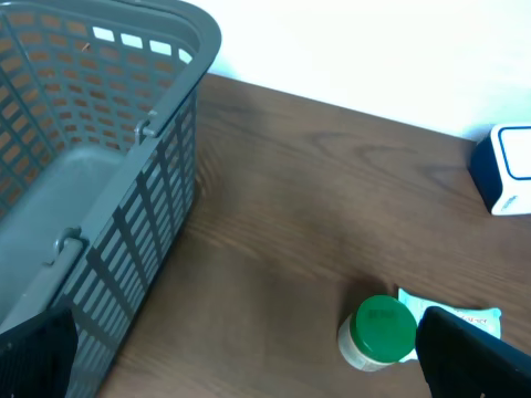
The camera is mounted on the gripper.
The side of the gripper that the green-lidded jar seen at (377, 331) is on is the right.
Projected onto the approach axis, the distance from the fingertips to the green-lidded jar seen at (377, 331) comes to 8.1 in.
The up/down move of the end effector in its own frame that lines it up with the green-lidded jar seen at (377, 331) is 8.5 in down.
